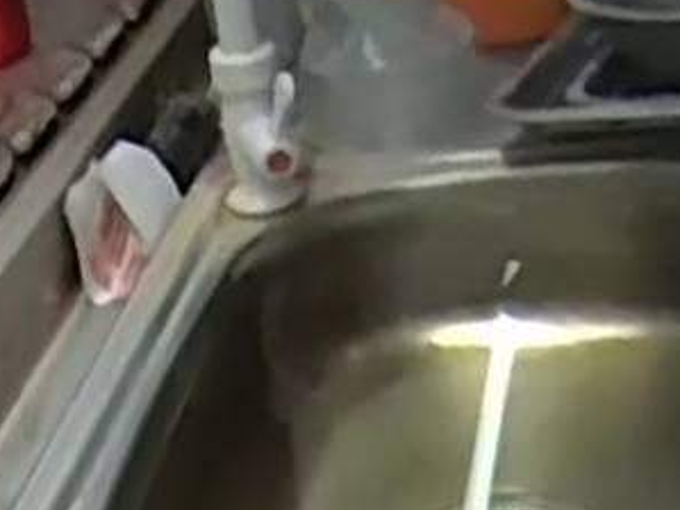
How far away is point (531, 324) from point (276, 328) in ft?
0.572

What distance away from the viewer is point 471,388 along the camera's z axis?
2.814 ft

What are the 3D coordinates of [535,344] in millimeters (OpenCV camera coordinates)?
(97, 44, 840)

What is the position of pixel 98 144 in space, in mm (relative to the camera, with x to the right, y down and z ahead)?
(-132, -60, 910)

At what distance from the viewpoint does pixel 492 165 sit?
89.4 cm

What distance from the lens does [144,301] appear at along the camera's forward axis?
0.835m

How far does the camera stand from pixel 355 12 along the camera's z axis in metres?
0.905

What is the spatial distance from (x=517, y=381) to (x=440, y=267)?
0.105 meters

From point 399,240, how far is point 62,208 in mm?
182

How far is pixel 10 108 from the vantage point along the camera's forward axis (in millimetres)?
1014

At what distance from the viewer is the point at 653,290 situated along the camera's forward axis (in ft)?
2.910

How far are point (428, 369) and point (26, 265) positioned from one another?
0.213 metres

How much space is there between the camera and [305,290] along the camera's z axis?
3.055ft

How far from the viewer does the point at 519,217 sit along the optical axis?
0.894 m

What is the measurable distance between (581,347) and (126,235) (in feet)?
0.831

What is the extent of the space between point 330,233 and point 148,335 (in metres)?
0.131

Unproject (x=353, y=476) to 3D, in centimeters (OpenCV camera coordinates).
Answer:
(0.7, 12.4, 94.9)

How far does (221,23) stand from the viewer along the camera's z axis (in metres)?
0.850
